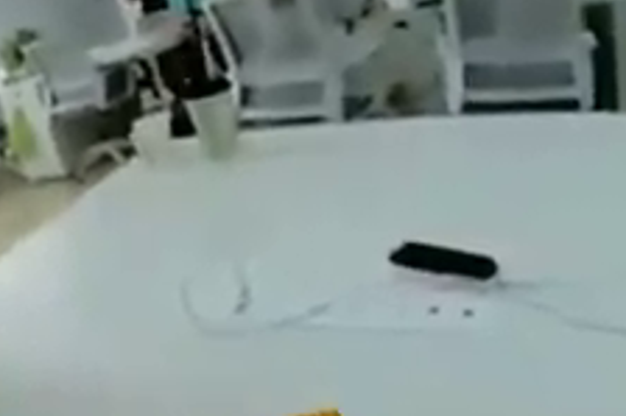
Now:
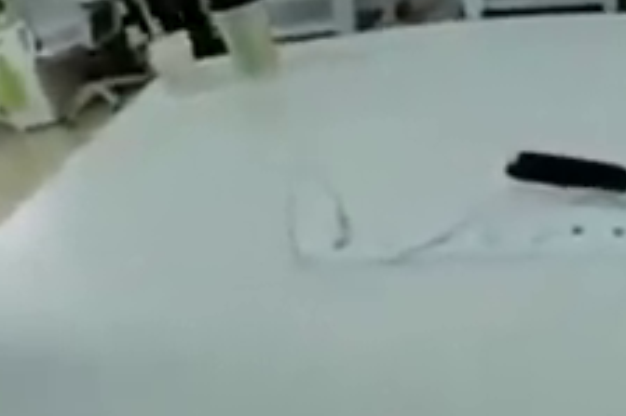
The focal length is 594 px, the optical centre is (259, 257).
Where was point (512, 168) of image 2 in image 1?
[395, 255]
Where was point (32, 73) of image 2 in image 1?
[46, 127]
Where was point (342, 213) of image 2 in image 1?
[244, 285]
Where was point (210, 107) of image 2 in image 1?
[175, 185]
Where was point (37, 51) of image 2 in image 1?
[53, 107]
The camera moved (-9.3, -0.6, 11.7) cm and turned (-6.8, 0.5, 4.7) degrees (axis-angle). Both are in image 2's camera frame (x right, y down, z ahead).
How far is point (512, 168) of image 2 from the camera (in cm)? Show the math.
Match in image 1: (395, 255)
Lens distortion: too large to triangulate
Depth ~ 48.7 cm
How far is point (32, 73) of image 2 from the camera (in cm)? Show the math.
Match in image 1: (46, 127)
Lens distortion: too large to triangulate
Depth ~ 347.4 cm
